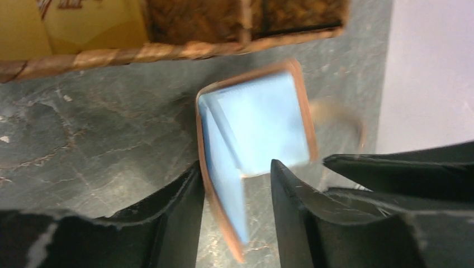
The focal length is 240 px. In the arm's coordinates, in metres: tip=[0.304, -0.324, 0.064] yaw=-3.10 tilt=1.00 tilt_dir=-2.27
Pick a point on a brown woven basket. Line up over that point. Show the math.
Brown woven basket: at (199, 29)
Spot straight below the gripper: (187, 148)
Gap right in the image ≈ -0.022 m (as if seen from straight overhead; perspective puts the point's pixel right of the landing spot)
Gap up in the image ≈ 0.076 m
Image right, in the arm's axes = (cos(yaw), sin(yaw)) = (cos(-3.10), sin(-3.10)) = (-0.999, -0.042)
Image up, in the arm's axes = (-sin(yaw), cos(yaw)) = (0.042, -0.999)
Move = gap right × image right + gap up × image up = -0.022 × (-0.999, -0.042) + 0.076 × (0.042, -0.999) = (0.025, -0.075) m
New position = tip + move = (0.304, -0.324) + (0.025, -0.075) = (0.329, -0.399) m
Length of the move = √(0.025² + (-0.075)²) = 0.079 m
Lined up before the move (within 0.02 m)? 0.079 ≥ 0.02, so no
